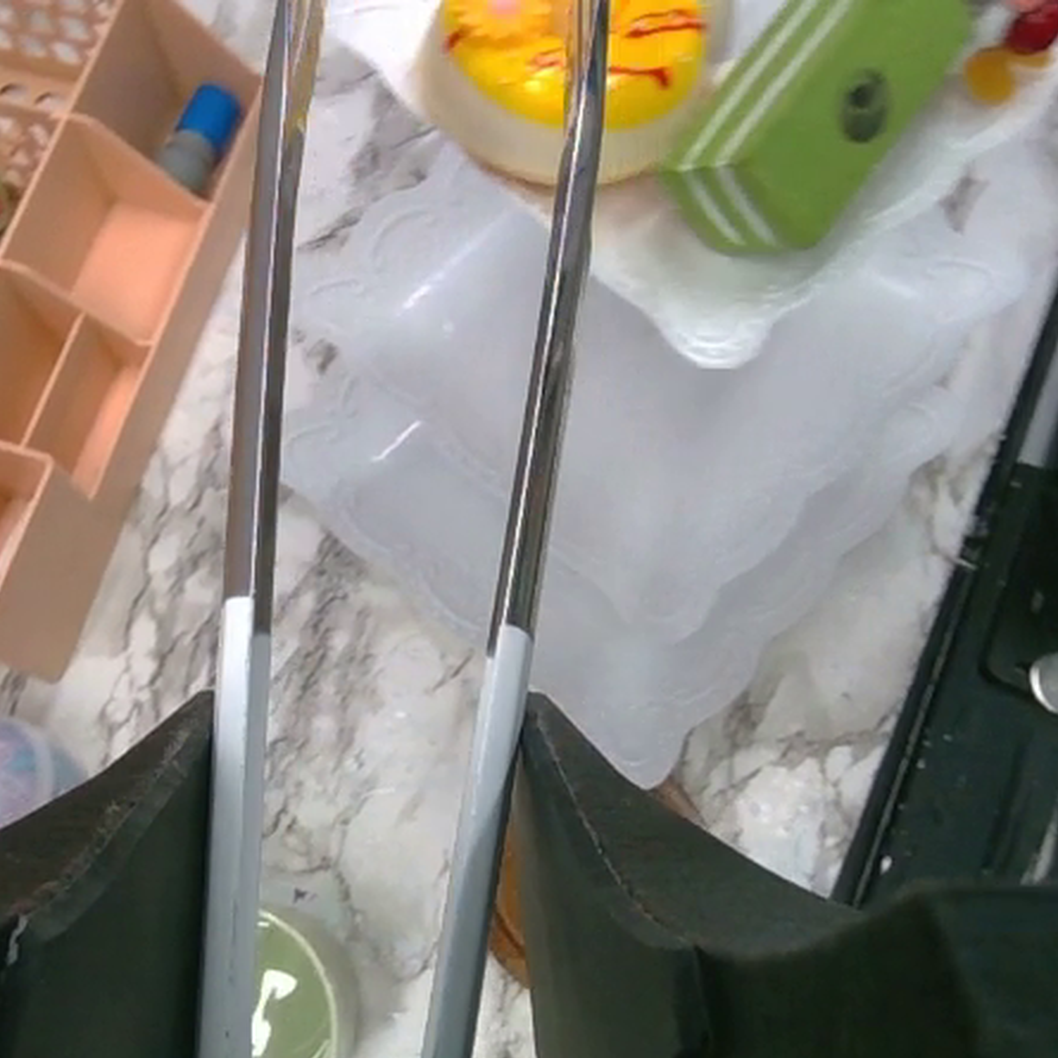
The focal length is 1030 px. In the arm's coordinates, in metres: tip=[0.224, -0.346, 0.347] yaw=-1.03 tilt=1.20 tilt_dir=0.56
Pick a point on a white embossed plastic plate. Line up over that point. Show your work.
White embossed plastic plate: at (716, 298)
Where the gripper would land: (434, 861)
Gap right in the image ≈ 0.073 m
Gap up in the image ≈ 0.106 m
Image right, in the arm's axes = (cos(yaw), sin(yaw)) = (cos(-1.03), sin(-1.03)) = (0.515, -0.857)
Image up, in the arm's axes = (-sin(yaw), cos(yaw)) = (0.857, 0.515)
Move = gap right × image right + gap up × image up = 0.073 × (0.515, -0.857) + 0.106 × (0.857, 0.515) = (0.128, -0.008) m
Goal = tip + move = (0.224, -0.346) + (0.128, -0.008) = (0.352, -0.354) m
Distance to move = √(0.128² + (-0.008)²) = 0.128 m
Already lined up (within 0.02 m)? 0.128 ≥ 0.02, so no
